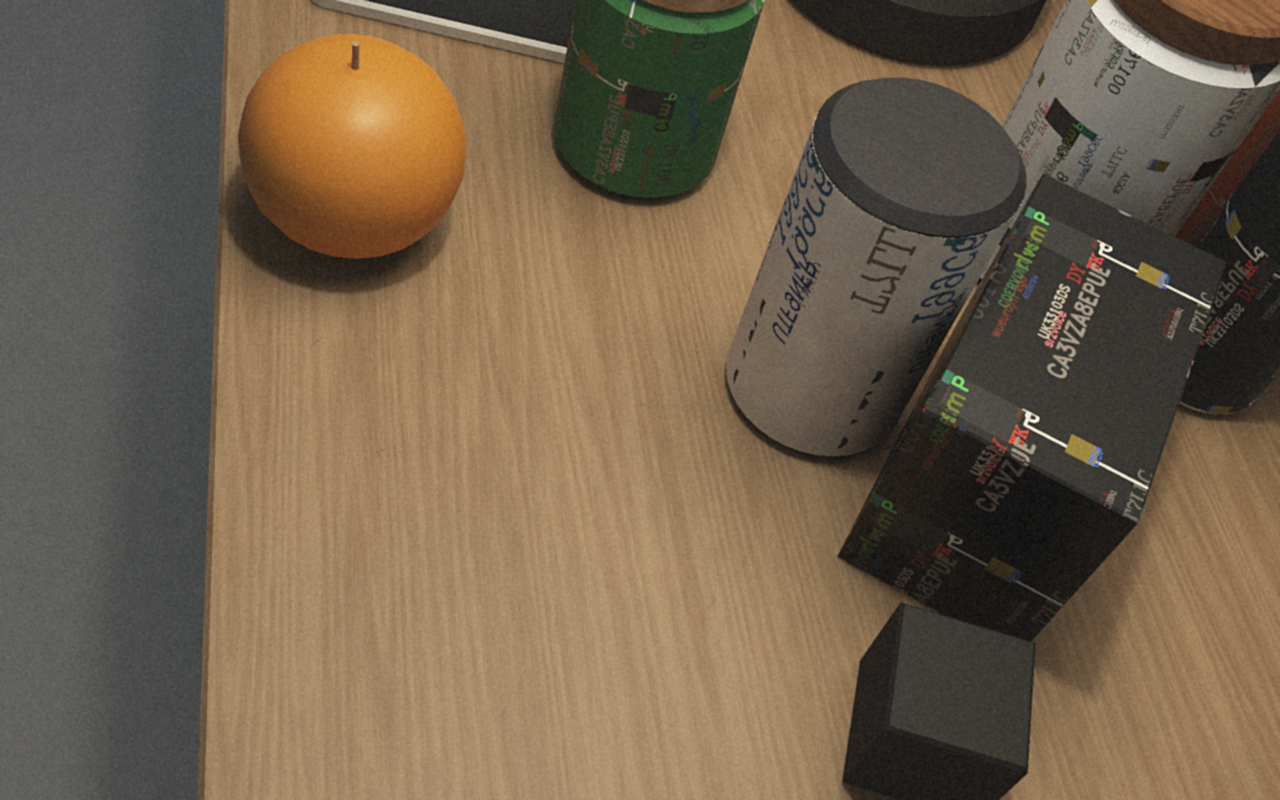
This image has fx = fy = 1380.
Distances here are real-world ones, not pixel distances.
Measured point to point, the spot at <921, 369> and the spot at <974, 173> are 7.7 centimeters apart.
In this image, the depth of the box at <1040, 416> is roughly 40.0 centimeters.
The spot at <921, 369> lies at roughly 45.4 centimeters from the camera.
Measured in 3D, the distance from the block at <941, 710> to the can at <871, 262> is 13.0 centimeters.
